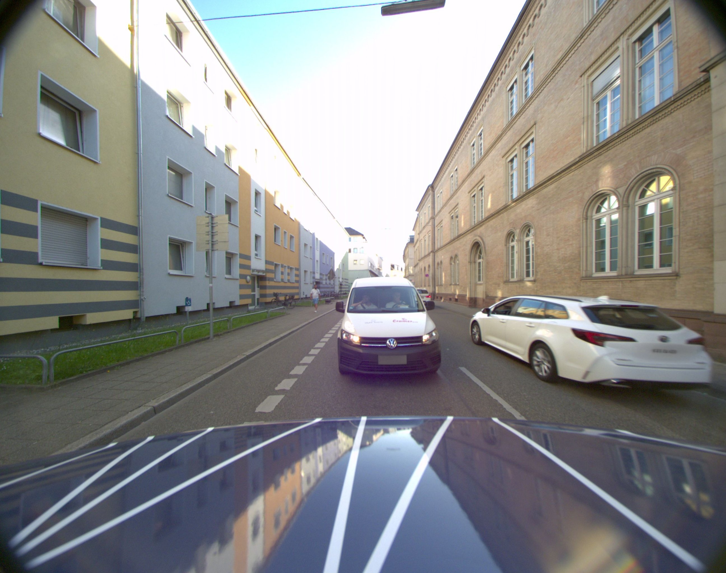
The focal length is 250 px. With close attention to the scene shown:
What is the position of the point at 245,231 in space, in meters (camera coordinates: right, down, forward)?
(-6.63, -3.24, 14.19)

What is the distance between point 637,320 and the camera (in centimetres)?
316

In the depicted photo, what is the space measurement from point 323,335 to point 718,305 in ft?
30.5

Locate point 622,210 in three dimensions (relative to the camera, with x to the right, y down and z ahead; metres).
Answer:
(7.39, -2.26, 7.30)

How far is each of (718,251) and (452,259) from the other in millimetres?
19691

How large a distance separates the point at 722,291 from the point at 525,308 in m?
3.70

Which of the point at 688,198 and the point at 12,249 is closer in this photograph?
the point at 12,249

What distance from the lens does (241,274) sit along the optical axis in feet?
45.2

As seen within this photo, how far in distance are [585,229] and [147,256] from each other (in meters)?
14.5

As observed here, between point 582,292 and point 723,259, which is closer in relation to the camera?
point 723,259

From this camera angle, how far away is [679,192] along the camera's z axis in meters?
5.91

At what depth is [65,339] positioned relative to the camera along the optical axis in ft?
19.9

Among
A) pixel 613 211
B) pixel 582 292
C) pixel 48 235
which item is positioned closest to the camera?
pixel 48 235

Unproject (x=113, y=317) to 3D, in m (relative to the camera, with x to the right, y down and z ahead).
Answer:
(-6.97, 0.79, 7.07)

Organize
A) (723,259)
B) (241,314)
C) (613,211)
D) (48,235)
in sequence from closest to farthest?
(723,259) → (48,235) → (613,211) → (241,314)

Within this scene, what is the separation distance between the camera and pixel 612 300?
7.65 m

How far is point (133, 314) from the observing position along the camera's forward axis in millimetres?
7666

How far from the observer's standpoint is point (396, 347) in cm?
383

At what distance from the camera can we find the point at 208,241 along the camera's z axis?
7044 millimetres

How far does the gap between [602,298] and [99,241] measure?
14.6 meters

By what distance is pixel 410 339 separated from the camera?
3968mm

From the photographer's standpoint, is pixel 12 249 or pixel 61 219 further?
pixel 61 219

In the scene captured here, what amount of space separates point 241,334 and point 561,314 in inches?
341
